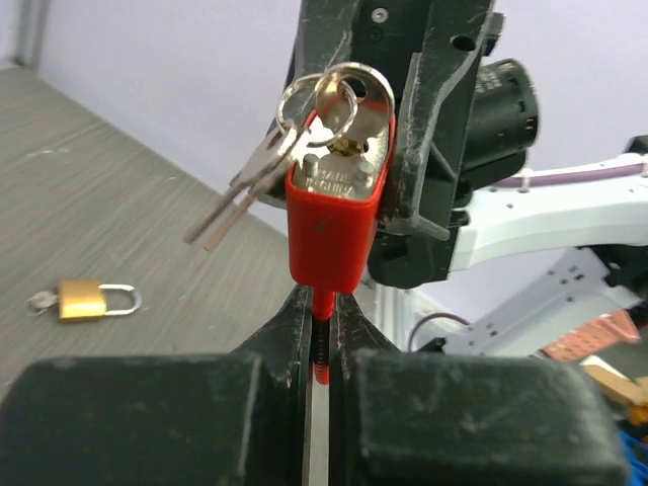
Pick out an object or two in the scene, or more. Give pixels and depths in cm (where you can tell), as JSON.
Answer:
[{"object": "red padlock", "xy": [329, 219], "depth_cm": 7.3}, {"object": "silver key", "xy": [351, 101], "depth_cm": 8.1}, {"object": "wire ring", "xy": [300, 99]}]

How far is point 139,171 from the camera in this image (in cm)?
61.4

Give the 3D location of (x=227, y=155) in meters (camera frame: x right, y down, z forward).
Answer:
(-0.174, -0.160, 0.711)

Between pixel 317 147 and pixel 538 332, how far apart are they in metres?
0.418

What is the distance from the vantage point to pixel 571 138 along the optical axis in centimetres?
61.9

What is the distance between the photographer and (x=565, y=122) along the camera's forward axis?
1.988 feet

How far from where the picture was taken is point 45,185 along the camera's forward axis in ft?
1.636

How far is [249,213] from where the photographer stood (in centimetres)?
70.2

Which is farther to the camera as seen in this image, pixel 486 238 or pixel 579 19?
pixel 579 19

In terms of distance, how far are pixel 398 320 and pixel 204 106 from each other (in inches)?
20.03

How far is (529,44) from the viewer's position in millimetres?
555

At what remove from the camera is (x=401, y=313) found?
0.754 meters

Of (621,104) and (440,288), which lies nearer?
(621,104)

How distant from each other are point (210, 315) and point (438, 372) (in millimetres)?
506

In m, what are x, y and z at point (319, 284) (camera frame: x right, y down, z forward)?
(-0.001, 0.009, 0.092)

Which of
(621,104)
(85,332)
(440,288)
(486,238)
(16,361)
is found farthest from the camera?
(440,288)

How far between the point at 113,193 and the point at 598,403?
0.617 metres

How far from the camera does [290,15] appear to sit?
22.66 inches
